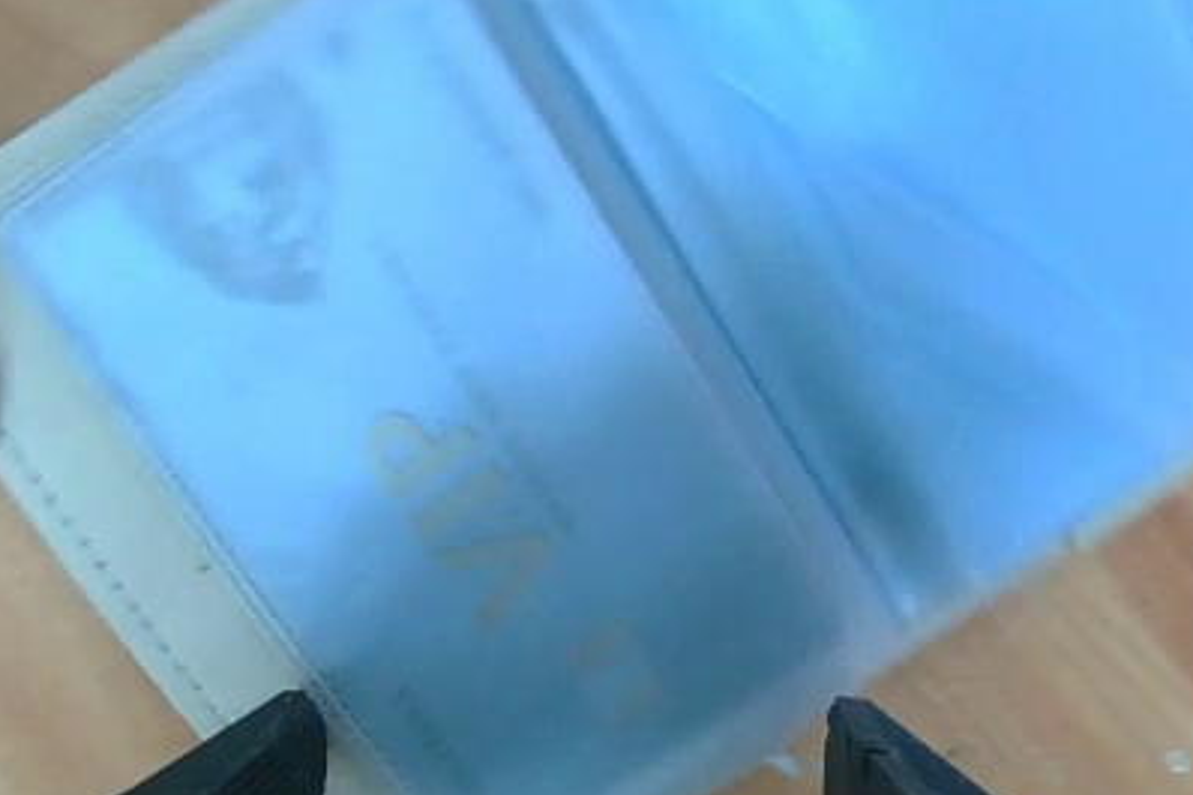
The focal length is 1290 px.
(1) width of the pale blue credit card near (325, 262) in inches? Digits only.
Solution: 2.2
(2) The pale blue credit card near (325, 262): how long in inches? Digits only.
Solution: 3.7
(3) the depth at the pale blue credit card near (325, 262) in inches? Digits only.
Solution: 5.6
